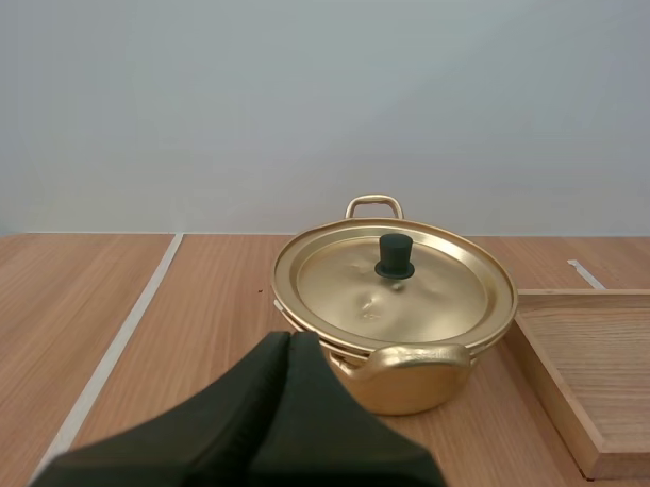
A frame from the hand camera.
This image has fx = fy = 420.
How far does point (x=481, y=225) lie from the point of view of this shot in centimetres? Answer: 50.2 centimeters
Give me the direct distance from point (x=200, y=253) to point (x=566, y=94). [centimetres] Answer: 42.6 centimeters
Which is at a greater distance from the camera, point (x=409, y=21) or point (x=200, y=253)? Answer: point (x=200, y=253)
Judge whether point (x=501, y=10) lies more than 83 centimeters away from the camera. Yes or no? Answer: no
